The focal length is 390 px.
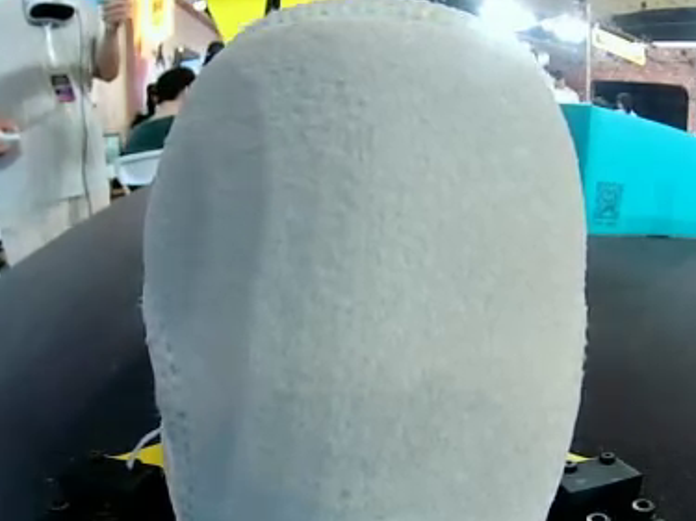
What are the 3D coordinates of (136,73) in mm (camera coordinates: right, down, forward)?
(-2400, -2201, 3639)

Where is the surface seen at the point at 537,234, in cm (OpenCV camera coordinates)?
(2.6, -0.4, 5.0)

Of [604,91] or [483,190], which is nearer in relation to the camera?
[483,190]

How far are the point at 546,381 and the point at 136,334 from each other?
0.732 ft

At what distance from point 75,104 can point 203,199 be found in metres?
1.152

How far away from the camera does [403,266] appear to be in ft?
0.153

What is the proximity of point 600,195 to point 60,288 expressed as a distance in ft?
1.748

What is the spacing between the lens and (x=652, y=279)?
26.3 centimetres

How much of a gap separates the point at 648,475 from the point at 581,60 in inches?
233.67

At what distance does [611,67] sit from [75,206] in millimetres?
5970

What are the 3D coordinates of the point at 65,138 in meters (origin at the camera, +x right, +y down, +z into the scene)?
(-0.742, -0.344, 0.803)

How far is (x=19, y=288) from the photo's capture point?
0.913 feet

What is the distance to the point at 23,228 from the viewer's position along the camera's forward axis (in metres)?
0.706

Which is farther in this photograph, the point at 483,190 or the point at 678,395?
the point at 678,395

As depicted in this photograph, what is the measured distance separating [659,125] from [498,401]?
0.466 metres

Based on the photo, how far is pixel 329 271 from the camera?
46mm

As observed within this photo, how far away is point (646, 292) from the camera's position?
0.790 ft

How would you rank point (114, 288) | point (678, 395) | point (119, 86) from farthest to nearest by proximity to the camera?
point (119, 86)
point (114, 288)
point (678, 395)

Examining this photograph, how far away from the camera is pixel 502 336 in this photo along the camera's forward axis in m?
0.049

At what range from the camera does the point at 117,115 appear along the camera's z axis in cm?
346.3

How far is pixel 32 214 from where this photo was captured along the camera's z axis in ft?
2.384

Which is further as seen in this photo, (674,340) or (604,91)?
(604,91)

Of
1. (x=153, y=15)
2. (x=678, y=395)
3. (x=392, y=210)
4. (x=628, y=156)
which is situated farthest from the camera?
(x=153, y=15)
